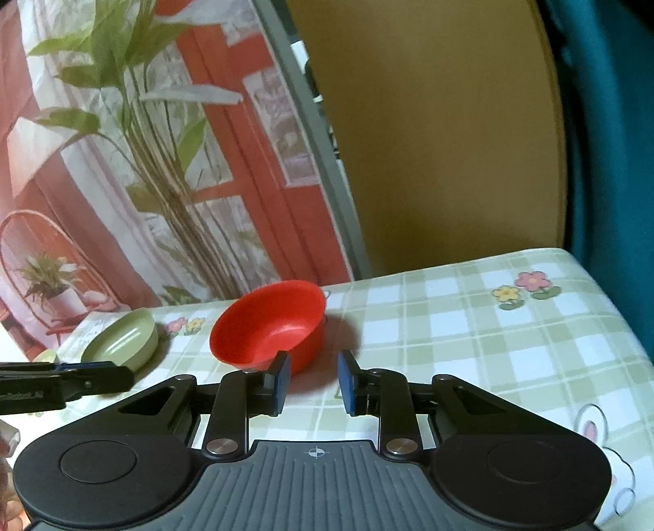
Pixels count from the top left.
Would you say the spot at pixel (316, 65) or the spot at pixel (501, 90) is farther from the camera?
Options: the spot at pixel (316, 65) | the spot at pixel (501, 90)
=> the spot at pixel (316, 65)
Would you say the spot at pixel (202, 277) or the spot at pixel (496, 287) is farther from the camera?
Options: the spot at pixel (202, 277) | the spot at pixel (496, 287)
=> the spot at pixel (202, 277)
Would you say the spot at pixel (106, 104) or the spot at pixel (164, 405) is farther from the camera?
Options: the spot at pixel (164, 405) | the spot at pixel (106, 104)
=> the spot at pixel (106, 104)
Estimate the distance that separates the spot at pixel (496, 287) and the spot at pixel (164, 405).
Options: 31 cm | 57 cm | 17 cm | 104 cm
=> 31 cm
Estimate how far from the lens the spot at pixel (258, 105) is.
Options: 30 cm | 15 cm | 8 cm
=> 30 cm
I want to know how far the spot at pixel (106, 104) is from the spot at pixel (258, 105).
Options: 38 cm | 24 cm
=> 24 cm
